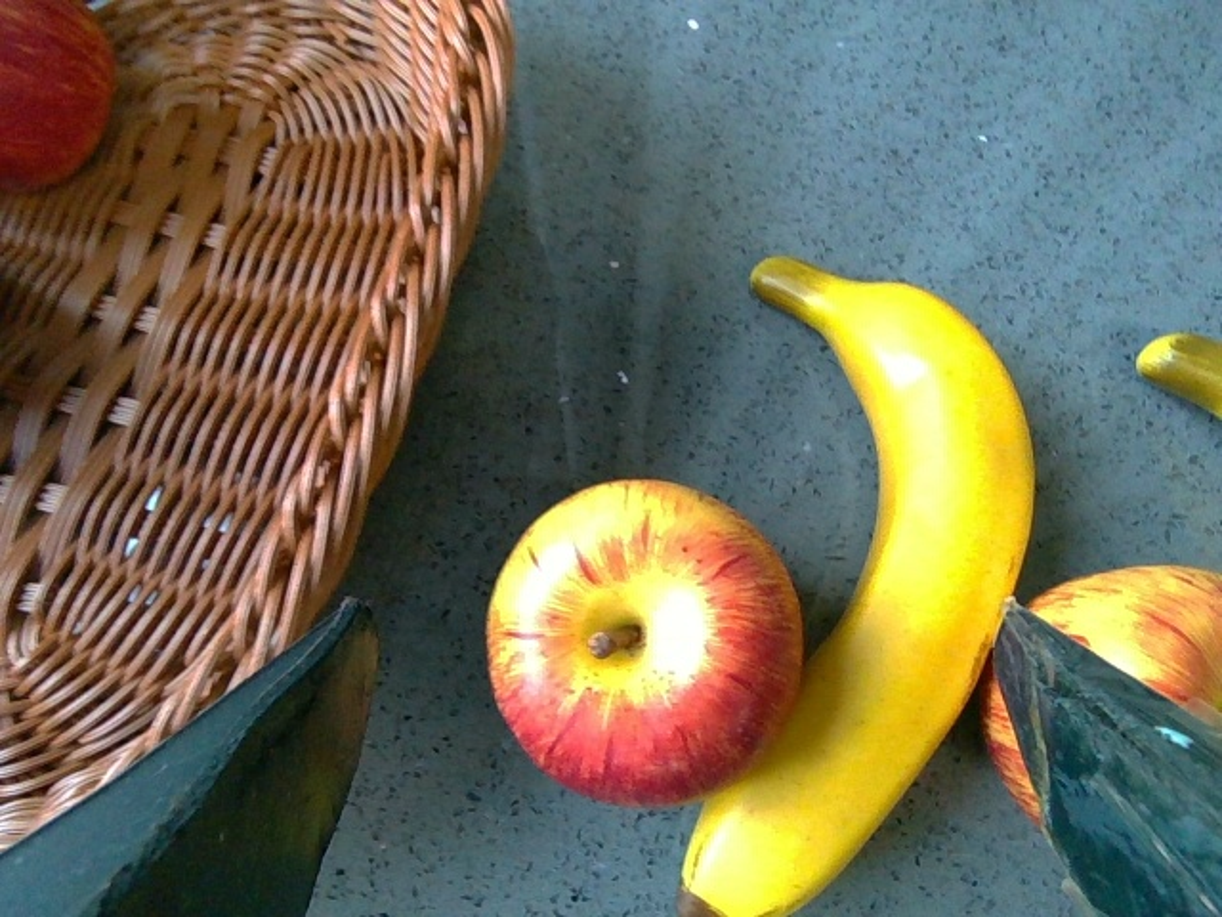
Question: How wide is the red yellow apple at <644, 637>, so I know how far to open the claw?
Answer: Best guess: 67 millimetres.

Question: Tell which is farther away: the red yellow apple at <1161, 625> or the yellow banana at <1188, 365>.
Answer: The yellow banana is farther.

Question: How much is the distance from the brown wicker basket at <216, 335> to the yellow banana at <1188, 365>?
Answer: About 292 millimetres.

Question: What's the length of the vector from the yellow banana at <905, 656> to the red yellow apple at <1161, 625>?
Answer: About 52 millimetres apart.

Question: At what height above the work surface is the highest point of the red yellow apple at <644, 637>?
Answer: It reaches 69 millimetres.

